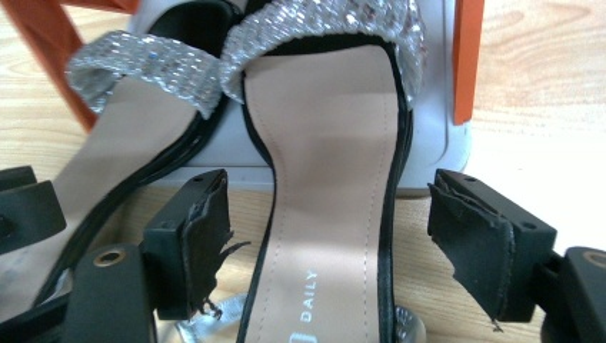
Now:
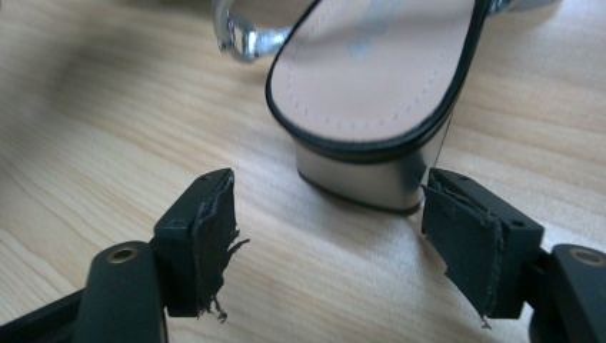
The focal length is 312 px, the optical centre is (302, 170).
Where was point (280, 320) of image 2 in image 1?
out of view
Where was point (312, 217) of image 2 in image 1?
out of view
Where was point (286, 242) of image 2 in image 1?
out of view
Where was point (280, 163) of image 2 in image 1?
out of view
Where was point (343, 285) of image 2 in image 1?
out of view
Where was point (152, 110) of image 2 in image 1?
out of view
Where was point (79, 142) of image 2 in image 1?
out of view
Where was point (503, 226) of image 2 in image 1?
on the gripper
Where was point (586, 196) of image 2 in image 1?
out of view
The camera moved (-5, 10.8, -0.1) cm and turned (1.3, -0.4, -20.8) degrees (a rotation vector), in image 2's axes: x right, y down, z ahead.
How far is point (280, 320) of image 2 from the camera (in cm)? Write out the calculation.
In image 1: out of view, so can't triangulate
Depth ≈ 11.0 cm
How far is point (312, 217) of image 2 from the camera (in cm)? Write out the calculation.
In image 1: out of view, so can't triangulate
Depth ≈ 12.3 cm
